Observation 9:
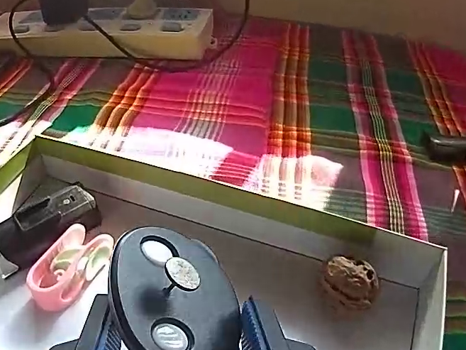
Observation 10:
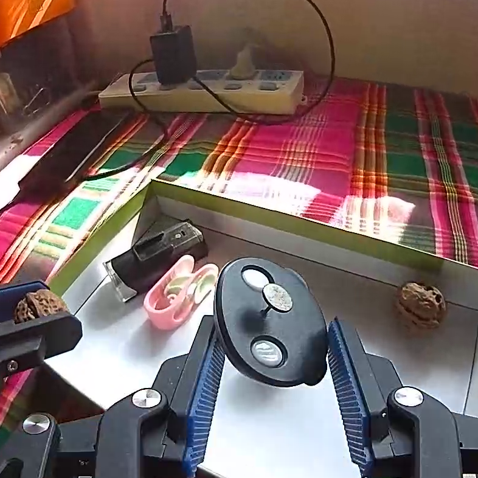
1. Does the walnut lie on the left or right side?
right
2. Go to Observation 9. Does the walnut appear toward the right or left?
right
